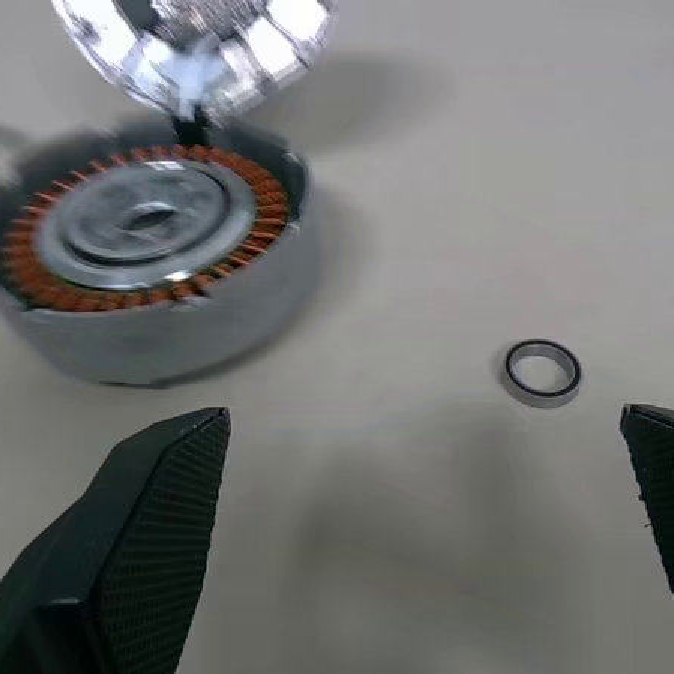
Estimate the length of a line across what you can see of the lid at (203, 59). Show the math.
Real size ≈ 7.2 cm
Edge pixels: (87, 59), (315, 59)
Size in the image = 315 − 87 = 228 px
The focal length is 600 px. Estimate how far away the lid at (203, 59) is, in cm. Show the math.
Distance from the camera = focal length × real size ÷ size in the image = 600 × 7.2 ÷ 228 = 18.9 cm
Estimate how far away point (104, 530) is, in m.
0.06
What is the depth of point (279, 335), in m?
0.17
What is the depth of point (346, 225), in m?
0.19
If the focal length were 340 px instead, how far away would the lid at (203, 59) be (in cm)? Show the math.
Distance from the camera = focal length × real size ÷ size in the image = 340 × 7.2 ÷ 228 = 10.7 cm
